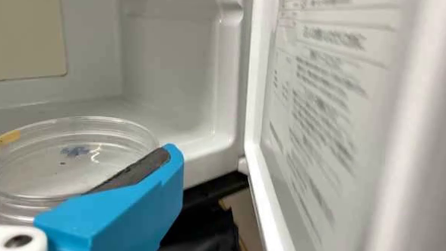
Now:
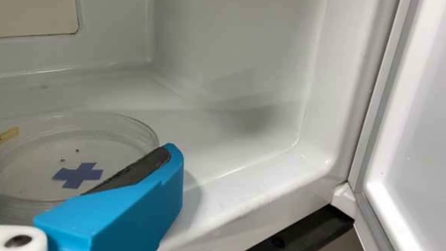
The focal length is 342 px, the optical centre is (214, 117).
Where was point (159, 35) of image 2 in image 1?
[126, 74]
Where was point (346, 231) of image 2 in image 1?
[246, 184]
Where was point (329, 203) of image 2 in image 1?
[236, 169]
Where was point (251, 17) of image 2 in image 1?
[182, 58]
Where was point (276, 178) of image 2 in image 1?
[196, 150]
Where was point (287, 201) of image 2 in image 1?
[203, 162]
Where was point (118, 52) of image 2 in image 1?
[95, 87]
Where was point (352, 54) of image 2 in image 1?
[233, 74]
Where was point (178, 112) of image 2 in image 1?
[139, 123]
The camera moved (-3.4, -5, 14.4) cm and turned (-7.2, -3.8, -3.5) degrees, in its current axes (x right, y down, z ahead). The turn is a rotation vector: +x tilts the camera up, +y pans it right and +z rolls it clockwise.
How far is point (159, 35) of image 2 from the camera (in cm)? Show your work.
Same point in image 1: (126, 74)
Lens distortion: small
Corrected for the turn = (126, 74) rotated by (7.2, 3.8, 3.5) degrees = (152, 26)
Shift in y = 26 - 35 = -9 px, too small to triangulate
Depth by eye ≈ 38.4 cm
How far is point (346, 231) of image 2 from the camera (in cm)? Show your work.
Same point in image 1: (246, 184)
Lens distortion: small
Corrected for the turn = (246, 184) rotated by (7.2, 3.8, 3.5) degrees = (266, 143)
Shift in y = 143 - 231 = -88 px
Pixels from centre = 143 - 117 = 26 px
Depth = (focal length · move down - pixels from centre · move ahead) / shift = (342 · (-5) - 26 · 14.4) / (-88) = (-1710 - 374.4) / (-88) = -2084.4 / (-88) = 23.7 cm
